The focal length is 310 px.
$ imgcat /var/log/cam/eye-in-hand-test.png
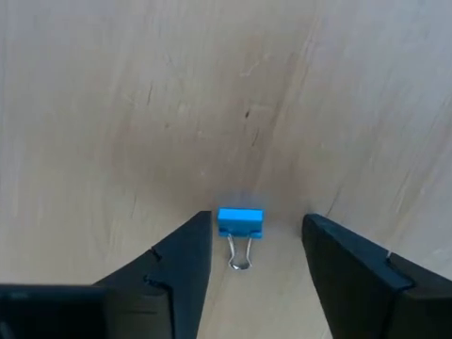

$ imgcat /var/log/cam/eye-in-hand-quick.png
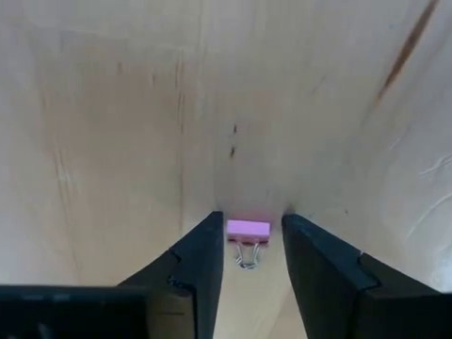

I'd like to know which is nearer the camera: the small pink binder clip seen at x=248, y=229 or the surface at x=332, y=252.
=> the surface at x=332, y=252
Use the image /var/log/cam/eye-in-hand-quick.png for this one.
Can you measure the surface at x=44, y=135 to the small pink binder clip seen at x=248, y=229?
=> approx. 7.4 centimeters
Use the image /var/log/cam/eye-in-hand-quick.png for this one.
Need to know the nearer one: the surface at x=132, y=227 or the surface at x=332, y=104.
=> the surface at x=332, y=104
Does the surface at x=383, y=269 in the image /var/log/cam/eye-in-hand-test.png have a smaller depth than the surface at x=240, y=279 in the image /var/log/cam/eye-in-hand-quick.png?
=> yes
